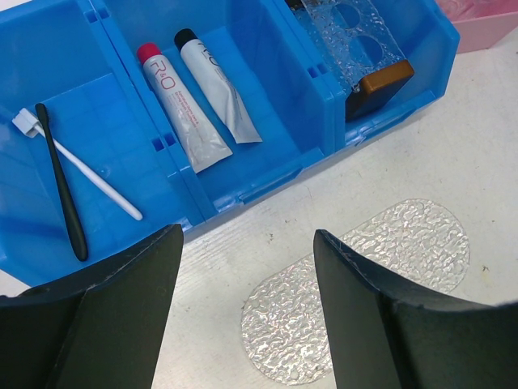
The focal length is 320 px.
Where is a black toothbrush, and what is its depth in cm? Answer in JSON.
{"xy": [74, 228], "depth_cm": 33.0}
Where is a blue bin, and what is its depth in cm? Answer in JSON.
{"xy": [70, 49], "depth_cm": 32.0}
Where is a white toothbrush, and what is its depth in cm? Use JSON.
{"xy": [26, 121], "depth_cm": 34.2}
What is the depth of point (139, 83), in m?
0.266
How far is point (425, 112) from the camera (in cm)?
41.3
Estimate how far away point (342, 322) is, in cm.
9.8
